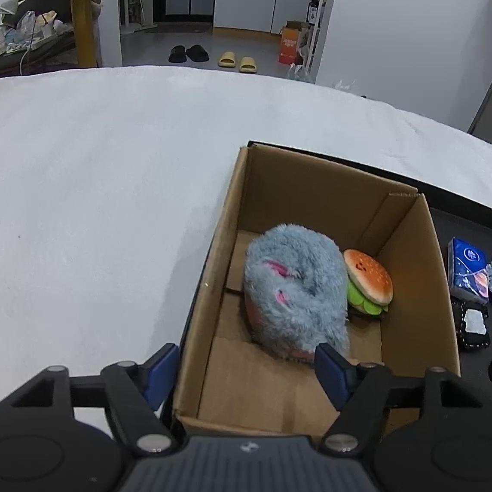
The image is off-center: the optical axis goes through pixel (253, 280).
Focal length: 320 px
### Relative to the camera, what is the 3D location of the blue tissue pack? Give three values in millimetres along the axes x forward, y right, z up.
[274, 227, -5]

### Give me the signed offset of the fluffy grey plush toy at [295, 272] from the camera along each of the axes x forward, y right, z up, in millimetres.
[202, 31, 0]

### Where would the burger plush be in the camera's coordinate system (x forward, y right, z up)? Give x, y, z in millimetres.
[224, 90, -11]

